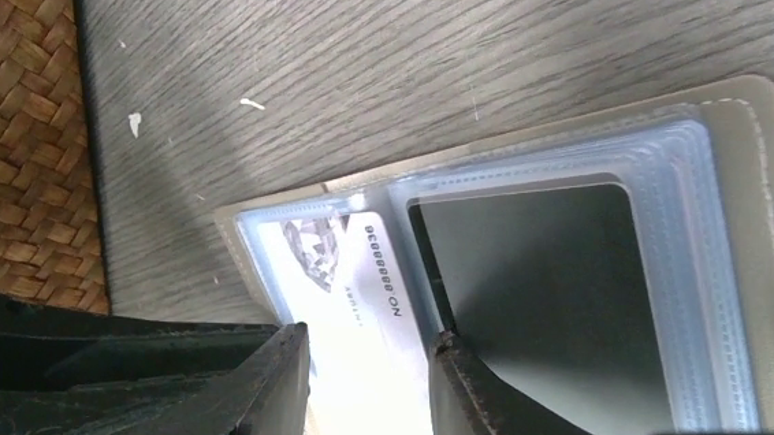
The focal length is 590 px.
Q: What's the forward offset of the white credit card at (x=331, y=255) from the fingertips along the tool axis, in metres?
A: 0.033 meters
Q: Is the arm lined up on the white credit card at (x=331, y=255), give or take 0.028 meters?
A: Yes
